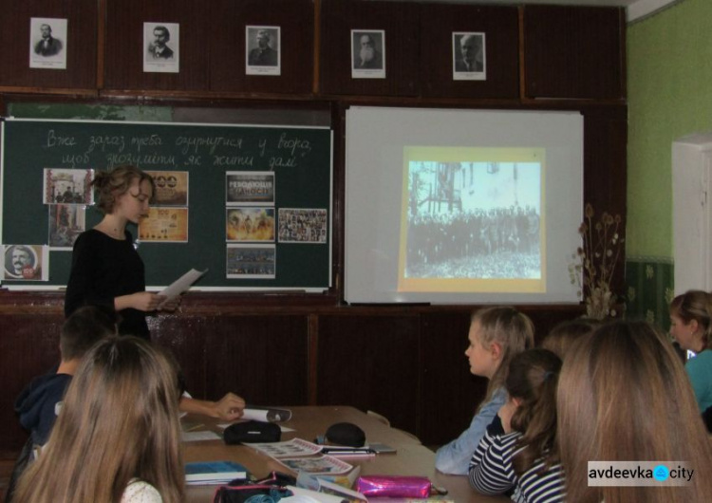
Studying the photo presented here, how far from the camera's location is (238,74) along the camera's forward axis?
5.18 metres

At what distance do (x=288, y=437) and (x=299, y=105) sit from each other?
295 cm

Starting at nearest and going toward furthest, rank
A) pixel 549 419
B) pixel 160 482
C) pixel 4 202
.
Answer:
pixel 160 482 < pixel 549 419 < pixel 4 202

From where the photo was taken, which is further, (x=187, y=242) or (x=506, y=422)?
(x=187, y=242)

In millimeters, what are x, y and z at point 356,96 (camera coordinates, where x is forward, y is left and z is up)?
(5277, -3, 975)

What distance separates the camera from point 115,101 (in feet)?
16.8

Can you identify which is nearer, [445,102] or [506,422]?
[506,422]

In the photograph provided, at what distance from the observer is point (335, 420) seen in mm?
3139

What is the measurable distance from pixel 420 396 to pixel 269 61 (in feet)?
7.51

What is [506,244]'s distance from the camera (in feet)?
17.8

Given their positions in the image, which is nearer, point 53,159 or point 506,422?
point 506,422

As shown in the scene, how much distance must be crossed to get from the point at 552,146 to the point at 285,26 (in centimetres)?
187

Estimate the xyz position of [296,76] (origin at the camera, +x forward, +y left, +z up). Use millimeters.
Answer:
(5215, 368, 1087)

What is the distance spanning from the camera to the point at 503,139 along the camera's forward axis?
213 inches

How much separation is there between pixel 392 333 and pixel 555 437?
3.35 m

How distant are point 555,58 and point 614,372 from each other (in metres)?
4.37

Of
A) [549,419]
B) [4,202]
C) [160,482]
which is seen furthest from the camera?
[4,202]

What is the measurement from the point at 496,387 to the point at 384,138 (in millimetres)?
2828

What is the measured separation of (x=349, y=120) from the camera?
207 inches

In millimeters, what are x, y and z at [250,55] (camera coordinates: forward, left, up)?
(5191, 654, 1211)

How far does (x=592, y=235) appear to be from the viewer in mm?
5496

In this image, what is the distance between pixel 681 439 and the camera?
4.44 ft

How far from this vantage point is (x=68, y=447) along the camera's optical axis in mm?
1501
